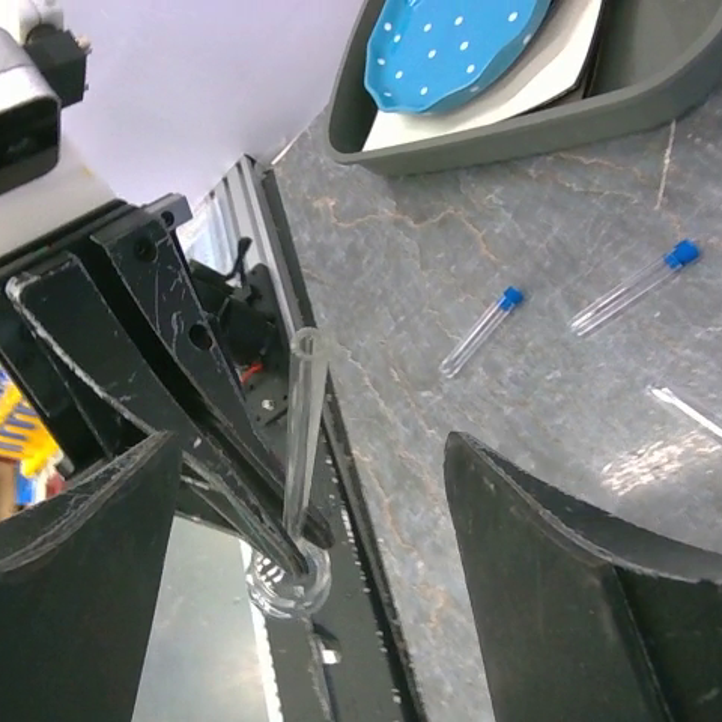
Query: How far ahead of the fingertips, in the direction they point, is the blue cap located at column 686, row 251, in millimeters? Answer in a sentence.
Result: The remaining forward travel before the fingers are even with the blue cap located at column 686, row 251 is 201 millimeters.
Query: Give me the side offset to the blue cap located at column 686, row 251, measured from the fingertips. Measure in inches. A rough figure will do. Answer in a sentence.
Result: The side-to-side move that centers the gripper on the blue cap located at column 686, row 251 is 9 inches right.
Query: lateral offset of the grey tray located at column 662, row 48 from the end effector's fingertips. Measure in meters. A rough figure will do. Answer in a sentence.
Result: The left-right offset of the grey tray located at column 662, row 48 with respect to the end effector is 0.25 meters right.
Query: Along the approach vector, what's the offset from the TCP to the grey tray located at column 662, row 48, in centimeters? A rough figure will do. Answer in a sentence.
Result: Along where the gripper points, the separation between its tips and the grey tray located at column 662, row 48 is 36 centimeters.
